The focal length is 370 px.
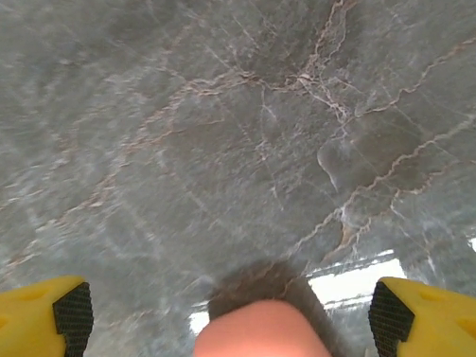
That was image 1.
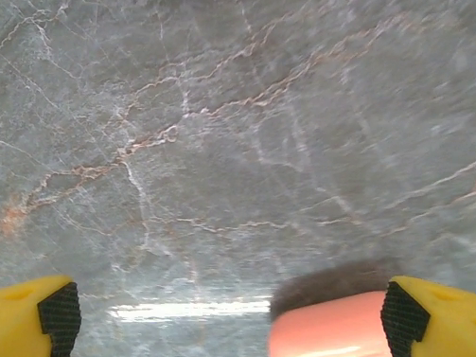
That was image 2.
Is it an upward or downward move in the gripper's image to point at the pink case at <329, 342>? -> Down
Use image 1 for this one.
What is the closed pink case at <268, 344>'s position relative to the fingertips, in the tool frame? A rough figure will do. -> Right by 1 cm, then down by 3 cm, then forward by 1 cm
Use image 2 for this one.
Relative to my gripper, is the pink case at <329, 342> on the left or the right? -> Right
